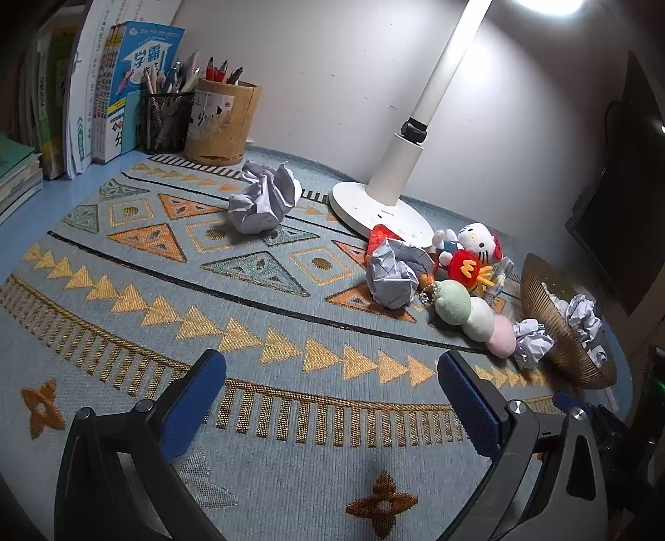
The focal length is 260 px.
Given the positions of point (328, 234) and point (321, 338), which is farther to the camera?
point (328, 234)

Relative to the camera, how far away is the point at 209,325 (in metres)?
0.147

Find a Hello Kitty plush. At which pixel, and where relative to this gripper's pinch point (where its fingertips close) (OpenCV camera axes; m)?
(477, 241), offset (0.166, -0.076, 0.119)

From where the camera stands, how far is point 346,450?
0.119 meters

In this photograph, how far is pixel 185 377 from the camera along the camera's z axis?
77mm

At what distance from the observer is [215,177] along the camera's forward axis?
0.936ft

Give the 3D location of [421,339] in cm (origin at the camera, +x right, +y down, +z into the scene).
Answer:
(7.9, 5.3, 20.5)

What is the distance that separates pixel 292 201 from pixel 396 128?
0.261m

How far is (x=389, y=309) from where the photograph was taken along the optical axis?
0.721 ft

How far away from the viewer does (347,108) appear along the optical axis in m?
0.334

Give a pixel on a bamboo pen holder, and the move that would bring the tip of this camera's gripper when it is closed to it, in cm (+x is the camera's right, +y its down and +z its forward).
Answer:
(222, 122), offset (-14.0, -23.6, 13.6)

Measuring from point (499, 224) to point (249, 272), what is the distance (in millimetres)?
508

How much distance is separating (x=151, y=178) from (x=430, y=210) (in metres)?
0.450

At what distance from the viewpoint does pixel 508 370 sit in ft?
0.699

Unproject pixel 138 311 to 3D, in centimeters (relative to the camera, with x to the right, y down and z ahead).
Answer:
(-12.4, 2.2, 13.1)

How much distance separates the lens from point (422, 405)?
0.156 m

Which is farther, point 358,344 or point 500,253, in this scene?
point 500,253

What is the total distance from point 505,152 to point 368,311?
1.379 feet

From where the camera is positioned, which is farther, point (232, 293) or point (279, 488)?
point (232, 293)
